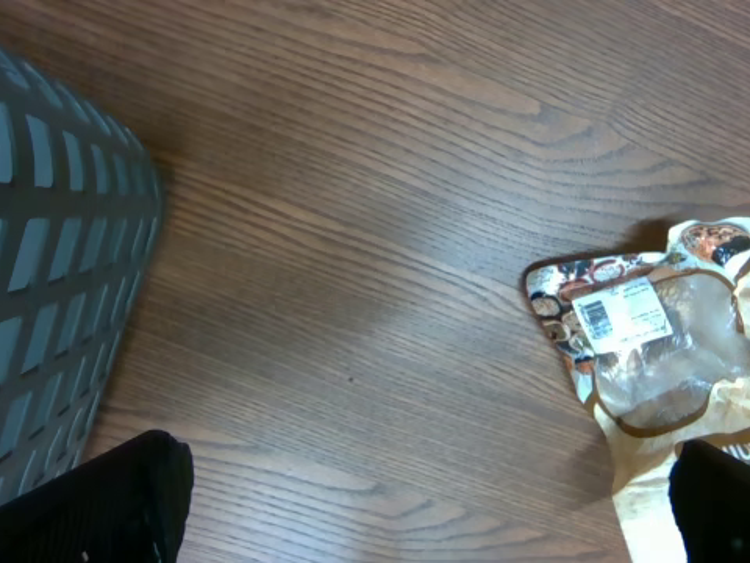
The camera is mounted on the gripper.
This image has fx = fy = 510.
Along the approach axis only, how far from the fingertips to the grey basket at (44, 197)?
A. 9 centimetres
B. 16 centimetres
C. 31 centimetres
A.

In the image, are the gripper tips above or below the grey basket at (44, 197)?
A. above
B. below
B.

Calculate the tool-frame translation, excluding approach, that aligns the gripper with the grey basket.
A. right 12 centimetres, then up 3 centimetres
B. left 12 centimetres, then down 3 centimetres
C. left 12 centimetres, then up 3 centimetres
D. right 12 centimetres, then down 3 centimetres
C.

